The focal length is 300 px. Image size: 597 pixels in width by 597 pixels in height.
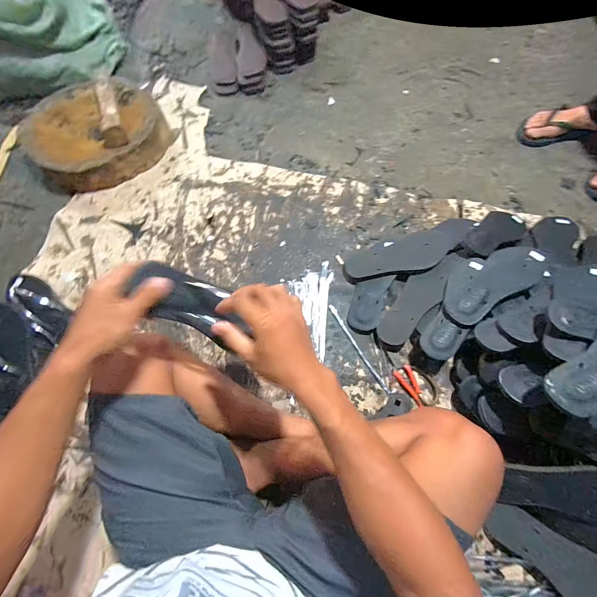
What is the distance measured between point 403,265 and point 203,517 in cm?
60.9

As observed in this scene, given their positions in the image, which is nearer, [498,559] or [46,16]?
[498,559]

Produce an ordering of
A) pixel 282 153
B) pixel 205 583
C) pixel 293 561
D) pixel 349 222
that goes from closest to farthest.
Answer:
1. pixel 205 583
2. pixel 293 561
3. pixel 349 222
4. pixel 282 153

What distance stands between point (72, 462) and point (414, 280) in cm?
80.3

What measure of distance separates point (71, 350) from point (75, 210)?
0.662 meters

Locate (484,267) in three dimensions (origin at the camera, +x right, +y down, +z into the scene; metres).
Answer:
(0.397, -0.065, 0.631)

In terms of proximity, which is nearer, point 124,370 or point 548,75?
point 124,370

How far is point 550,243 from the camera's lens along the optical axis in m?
0.718

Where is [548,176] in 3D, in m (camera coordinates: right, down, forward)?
(0.715, -0.349, 0.849)

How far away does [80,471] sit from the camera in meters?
0.581

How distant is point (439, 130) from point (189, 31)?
95.3 cm

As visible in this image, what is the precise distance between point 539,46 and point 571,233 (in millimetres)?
729

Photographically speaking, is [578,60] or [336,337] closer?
[336,337]

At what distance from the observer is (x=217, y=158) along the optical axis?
866 mm

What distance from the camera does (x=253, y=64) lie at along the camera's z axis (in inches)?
38.19

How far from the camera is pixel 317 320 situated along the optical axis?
0.674 m

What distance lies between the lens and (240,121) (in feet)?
3.036

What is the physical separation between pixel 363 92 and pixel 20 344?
1.140 metres

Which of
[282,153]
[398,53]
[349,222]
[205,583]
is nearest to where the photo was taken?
[205,583]

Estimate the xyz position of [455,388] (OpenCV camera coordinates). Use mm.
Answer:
(330, 189, 622)

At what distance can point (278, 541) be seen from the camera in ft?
1.399

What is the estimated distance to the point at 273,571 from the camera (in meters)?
0.371

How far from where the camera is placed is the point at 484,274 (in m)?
0.625
